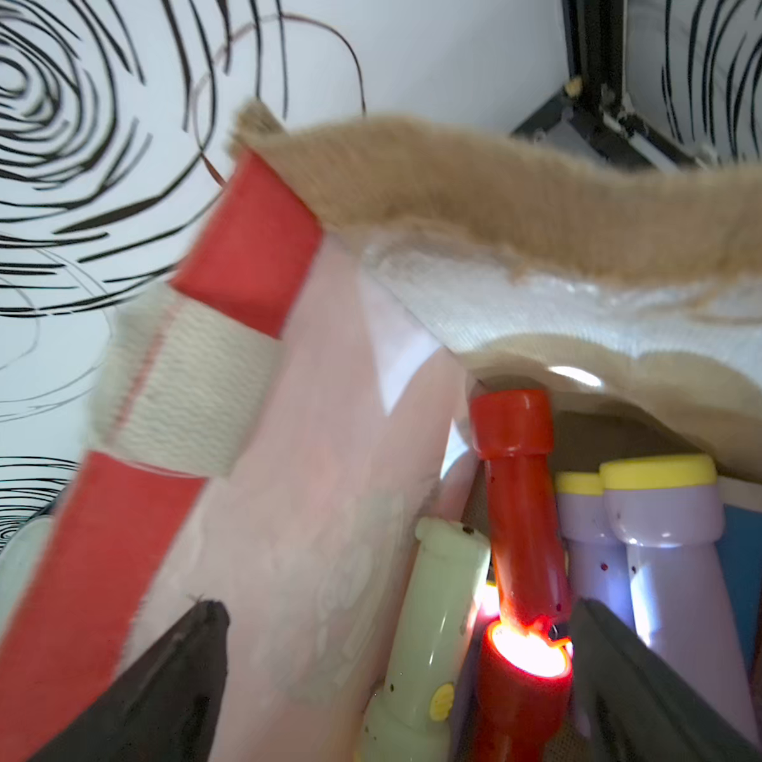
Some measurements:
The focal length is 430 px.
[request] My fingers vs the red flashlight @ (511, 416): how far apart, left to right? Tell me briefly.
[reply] It's 5.8 cm right.
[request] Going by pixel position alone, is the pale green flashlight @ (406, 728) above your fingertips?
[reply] No.
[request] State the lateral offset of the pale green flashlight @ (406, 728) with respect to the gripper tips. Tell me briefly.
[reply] 0.2 cm right.
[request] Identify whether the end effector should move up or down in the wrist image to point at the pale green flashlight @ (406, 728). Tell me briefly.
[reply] Move the hand down.
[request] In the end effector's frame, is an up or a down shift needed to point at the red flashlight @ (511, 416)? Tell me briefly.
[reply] Shift down.
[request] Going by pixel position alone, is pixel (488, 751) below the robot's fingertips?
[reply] Yes.
